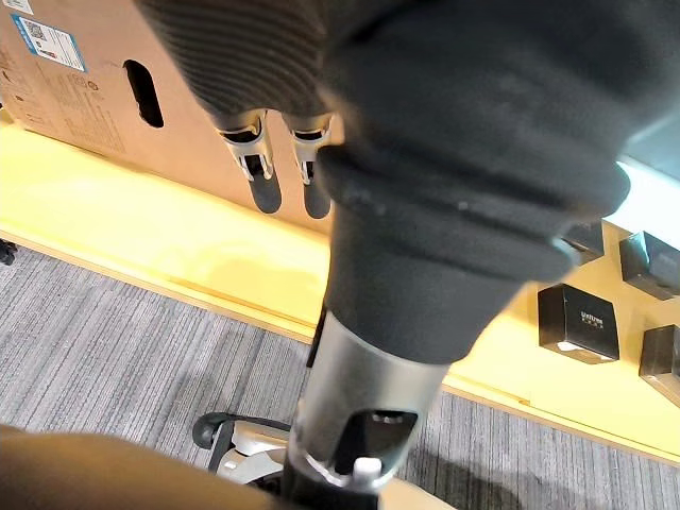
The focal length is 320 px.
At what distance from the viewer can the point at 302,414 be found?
7.7 cm

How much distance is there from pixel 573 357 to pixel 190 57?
0.59m

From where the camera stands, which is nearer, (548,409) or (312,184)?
(312,184)

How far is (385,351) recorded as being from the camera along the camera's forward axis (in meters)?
0.06

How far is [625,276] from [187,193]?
77.1 cm

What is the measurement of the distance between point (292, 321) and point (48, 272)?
0.42 metres

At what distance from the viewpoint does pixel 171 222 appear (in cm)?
40.3

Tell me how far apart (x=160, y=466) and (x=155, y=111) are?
1.205 ft

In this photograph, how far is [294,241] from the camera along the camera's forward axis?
17.30 inches

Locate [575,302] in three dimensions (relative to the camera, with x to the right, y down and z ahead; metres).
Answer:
(0.349, 0.056, 0.492)

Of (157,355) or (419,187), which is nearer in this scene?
(419,187)

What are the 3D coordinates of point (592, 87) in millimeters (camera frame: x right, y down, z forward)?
(31, -23, 41)

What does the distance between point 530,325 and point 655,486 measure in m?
0.59

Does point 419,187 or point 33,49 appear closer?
point 419,187

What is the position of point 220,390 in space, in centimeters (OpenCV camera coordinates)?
(-20.7, 20.0, 51.0)

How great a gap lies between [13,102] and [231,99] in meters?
0.46

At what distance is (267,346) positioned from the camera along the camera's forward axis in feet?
1.82

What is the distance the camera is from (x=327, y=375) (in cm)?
6.4

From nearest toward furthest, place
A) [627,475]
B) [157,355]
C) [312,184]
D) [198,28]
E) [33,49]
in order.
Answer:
[198,28], [312,184], [33,49], [157,355], [627,475]

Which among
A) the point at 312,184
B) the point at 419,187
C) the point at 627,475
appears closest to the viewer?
the point at 419,187

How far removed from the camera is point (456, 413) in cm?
61.6

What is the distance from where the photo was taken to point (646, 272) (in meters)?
0.58

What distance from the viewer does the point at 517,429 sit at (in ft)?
2.11
